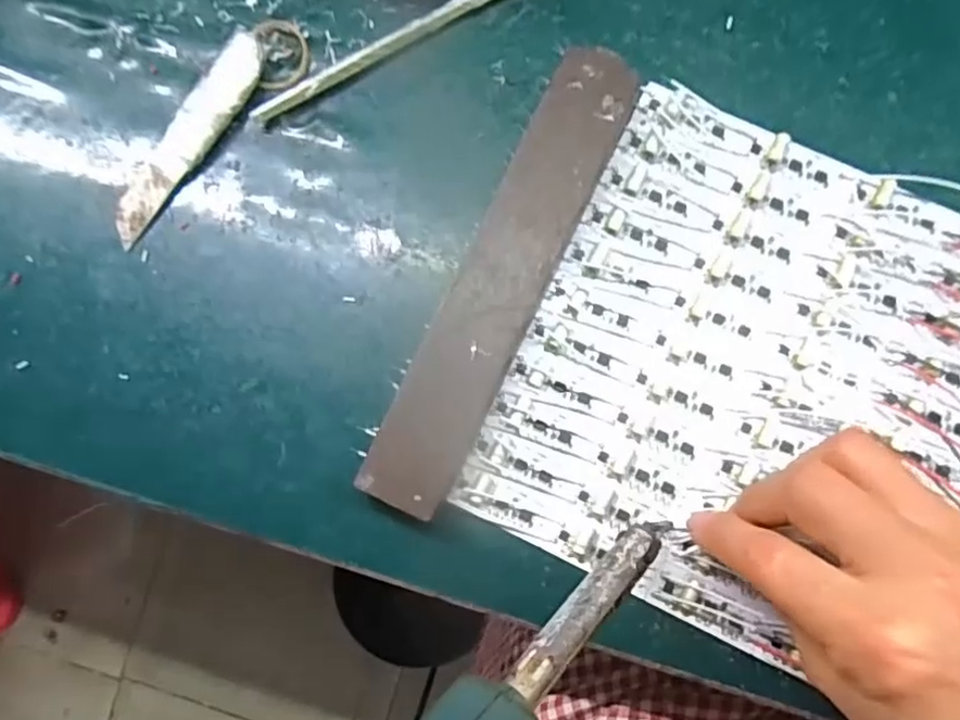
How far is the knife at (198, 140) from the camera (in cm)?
29.6
